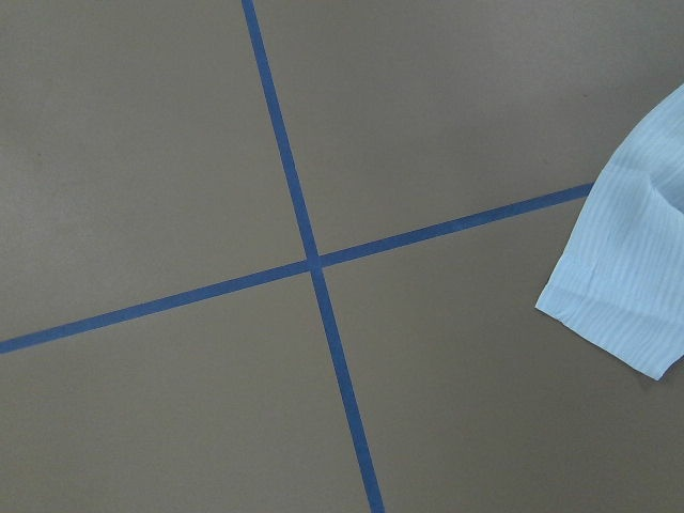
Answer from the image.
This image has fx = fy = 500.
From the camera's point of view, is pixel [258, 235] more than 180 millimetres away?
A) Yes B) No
A
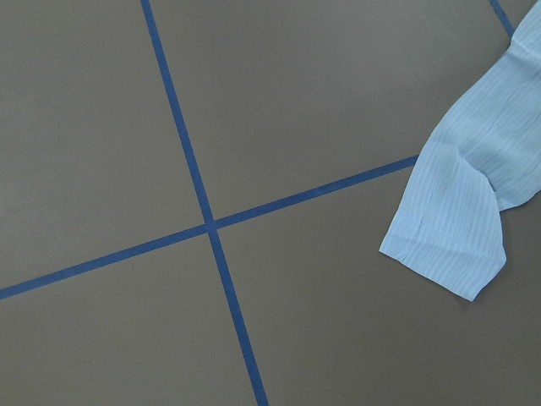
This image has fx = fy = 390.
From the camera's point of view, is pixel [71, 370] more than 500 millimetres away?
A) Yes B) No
B
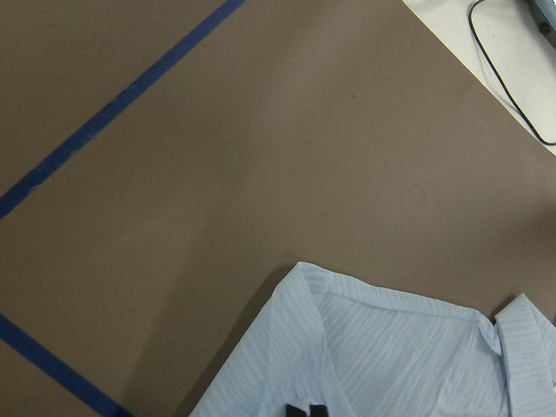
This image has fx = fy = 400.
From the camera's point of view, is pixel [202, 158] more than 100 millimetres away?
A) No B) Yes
B
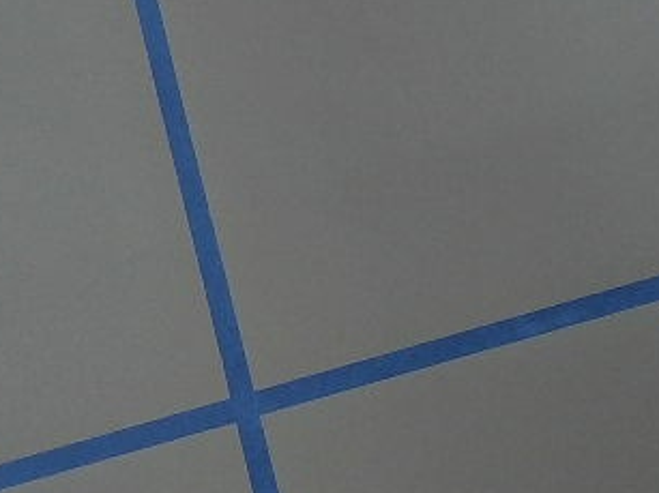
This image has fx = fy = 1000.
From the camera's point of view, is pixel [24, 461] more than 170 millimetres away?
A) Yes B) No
A
